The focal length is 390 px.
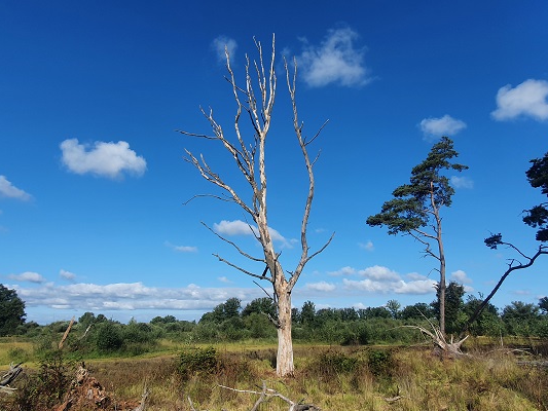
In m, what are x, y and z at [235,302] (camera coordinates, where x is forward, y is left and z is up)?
(50.07, 4.93, -12.51)

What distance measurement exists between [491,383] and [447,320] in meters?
23.6

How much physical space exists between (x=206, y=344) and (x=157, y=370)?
14.1 metres

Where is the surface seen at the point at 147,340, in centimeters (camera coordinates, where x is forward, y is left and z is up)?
(2541, 832, -888)

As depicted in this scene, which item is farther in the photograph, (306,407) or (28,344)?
(28,344)

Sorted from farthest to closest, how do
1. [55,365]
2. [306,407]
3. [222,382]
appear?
[222,382], [55,365], [306,407]

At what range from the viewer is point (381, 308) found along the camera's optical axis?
63.0 m

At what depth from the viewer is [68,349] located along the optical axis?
68.5 ft

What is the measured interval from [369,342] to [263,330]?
363 inches

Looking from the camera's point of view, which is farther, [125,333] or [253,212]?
[125,333]

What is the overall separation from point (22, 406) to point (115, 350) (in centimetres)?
1647

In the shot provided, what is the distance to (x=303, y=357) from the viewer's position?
1669 centimetres

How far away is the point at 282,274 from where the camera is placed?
13.1 metres

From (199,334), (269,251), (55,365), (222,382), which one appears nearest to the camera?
(55,365)

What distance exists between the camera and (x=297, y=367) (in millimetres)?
13385

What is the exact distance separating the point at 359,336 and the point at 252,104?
836 inches

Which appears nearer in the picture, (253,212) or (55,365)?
(55,365)

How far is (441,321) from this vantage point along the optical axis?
72.4ft

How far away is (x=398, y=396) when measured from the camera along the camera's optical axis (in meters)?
8.99

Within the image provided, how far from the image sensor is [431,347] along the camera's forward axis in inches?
796

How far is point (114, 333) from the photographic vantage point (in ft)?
74.9

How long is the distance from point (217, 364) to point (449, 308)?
106ft

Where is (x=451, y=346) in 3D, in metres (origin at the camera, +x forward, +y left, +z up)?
(15.39, -6.91, -5.51)
